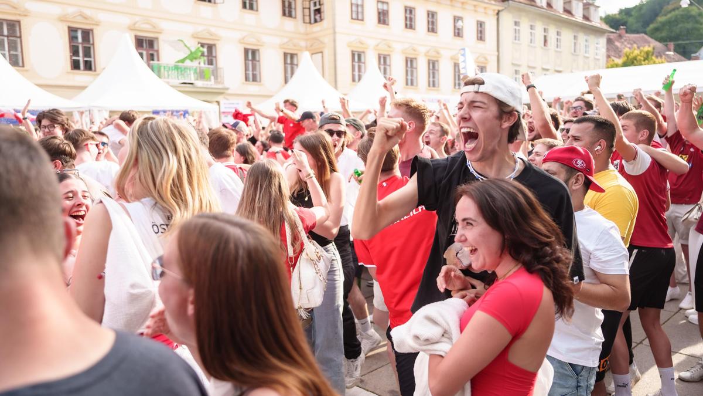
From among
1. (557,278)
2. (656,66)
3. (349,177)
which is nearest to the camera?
(557,278)

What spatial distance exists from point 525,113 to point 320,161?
11.7ft

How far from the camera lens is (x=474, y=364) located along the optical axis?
1.63m

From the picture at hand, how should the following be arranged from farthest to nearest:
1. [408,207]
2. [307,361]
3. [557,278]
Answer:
[408,207]
[557,278]
[307,361]

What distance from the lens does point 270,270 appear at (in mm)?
1232

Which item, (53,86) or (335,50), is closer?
(53,86)

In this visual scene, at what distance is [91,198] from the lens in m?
2.81

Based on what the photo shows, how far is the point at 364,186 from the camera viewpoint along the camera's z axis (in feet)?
7.22

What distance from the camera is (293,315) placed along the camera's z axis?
128 cm

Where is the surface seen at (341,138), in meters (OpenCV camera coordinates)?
(-0.10, -0.59, 5.16)

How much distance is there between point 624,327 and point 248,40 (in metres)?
26.8

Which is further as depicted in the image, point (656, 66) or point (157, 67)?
point (157, 67)

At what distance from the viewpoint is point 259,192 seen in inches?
120

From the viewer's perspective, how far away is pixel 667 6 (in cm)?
6906

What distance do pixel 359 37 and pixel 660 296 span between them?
28.5 metres

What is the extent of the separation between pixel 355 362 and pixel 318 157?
1.68 meters

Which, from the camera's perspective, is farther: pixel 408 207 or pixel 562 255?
pixel 408 207

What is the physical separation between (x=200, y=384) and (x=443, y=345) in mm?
949

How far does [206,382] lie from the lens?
1.90 metres

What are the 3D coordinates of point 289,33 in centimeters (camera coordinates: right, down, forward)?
(-354, -939, 2942)

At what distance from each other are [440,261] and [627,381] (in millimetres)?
1925

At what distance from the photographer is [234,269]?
3.89ft

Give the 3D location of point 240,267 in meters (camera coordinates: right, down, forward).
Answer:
(-0.26, 0.16, 1.19)
